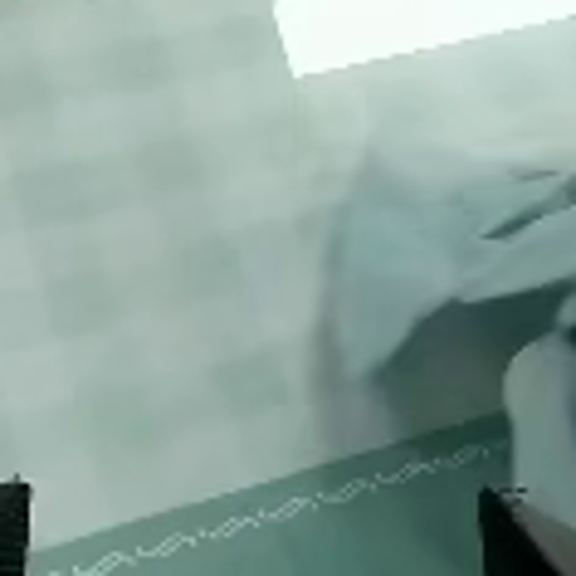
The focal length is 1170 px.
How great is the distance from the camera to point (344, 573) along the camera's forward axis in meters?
0.62

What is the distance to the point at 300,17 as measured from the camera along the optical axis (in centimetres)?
77.7

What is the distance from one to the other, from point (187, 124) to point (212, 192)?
0.05 m

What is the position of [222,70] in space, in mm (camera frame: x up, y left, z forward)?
(138, 42, 752)

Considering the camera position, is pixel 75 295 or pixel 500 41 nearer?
pixel 75 295

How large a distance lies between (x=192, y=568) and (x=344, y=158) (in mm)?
273

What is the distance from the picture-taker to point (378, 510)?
0.63 meters

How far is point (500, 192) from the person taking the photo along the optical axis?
0.73 meters

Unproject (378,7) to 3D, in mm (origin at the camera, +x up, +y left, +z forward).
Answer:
(186, -60, 788)

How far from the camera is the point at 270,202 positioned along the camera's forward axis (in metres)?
0.71

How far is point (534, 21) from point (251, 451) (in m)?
0.36

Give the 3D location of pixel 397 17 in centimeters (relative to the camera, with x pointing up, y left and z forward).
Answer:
(17.9, -7.3, 78.6)

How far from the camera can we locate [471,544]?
630 millimetres

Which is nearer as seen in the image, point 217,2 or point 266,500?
point 266,500

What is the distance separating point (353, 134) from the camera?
0.74 metres

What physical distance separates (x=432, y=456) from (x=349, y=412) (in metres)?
0.05

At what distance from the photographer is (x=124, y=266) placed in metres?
0.69

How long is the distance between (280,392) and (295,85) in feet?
0.69

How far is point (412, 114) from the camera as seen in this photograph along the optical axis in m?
0.75

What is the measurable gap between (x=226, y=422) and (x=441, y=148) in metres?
0.23
